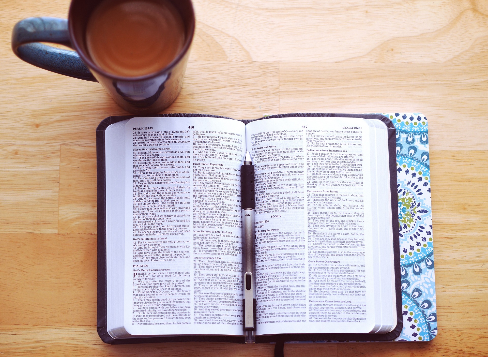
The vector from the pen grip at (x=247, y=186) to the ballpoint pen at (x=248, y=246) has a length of 0.044 m.
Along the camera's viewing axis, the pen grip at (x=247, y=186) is 0.344 m out.
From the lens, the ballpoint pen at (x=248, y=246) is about 0.340 m away.
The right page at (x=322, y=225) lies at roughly 0.346 m from the camera.
